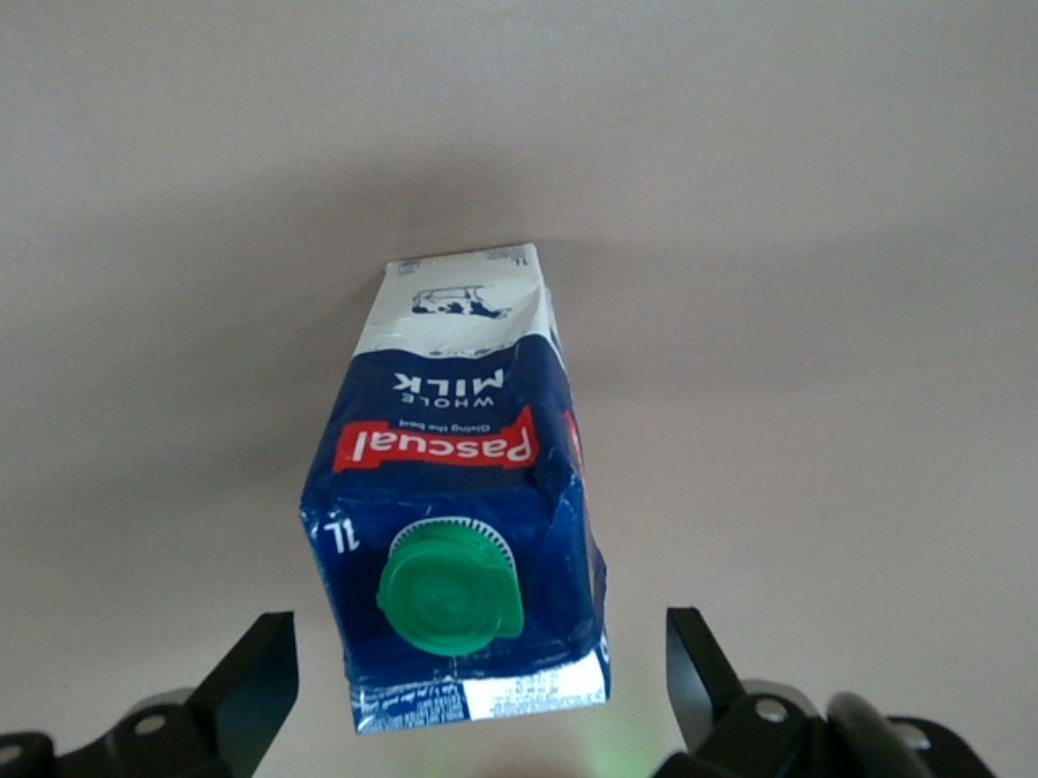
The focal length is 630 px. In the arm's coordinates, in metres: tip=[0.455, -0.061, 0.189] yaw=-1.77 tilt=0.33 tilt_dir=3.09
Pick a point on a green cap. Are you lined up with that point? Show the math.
Green cap: at (451, 597)
Going straight down, the gripper lands at: (481, 619)
Gap right in the image ≈ -0.007 m
Gap up in the image ≈ 0.018 m
Image right, in the arm's axes = (cos(yaw), sin(yaw)) = (cos(-1.77), sin(-1.77)) = (-0.198, -0.980)
Image up, in the arm's axes = (-sin(yaw), cos(yaw)) = (0.980, -0.198)
Move = gap right * image right + gap up * image up = -0.007 * (-0.198, -0.980) + 0.018 * (0.980, -0.198) = (0.019, 0.003) m
Target = tip + move = (0.455, -0.061) + (0.019, 0.003) = (0.474, -0.058) m
Distance to move = sqrt(0.019^2 + 0.003^2) = 0.019 m
Lined up (within 0.02 m)? 0.019 < 0.02, so yes
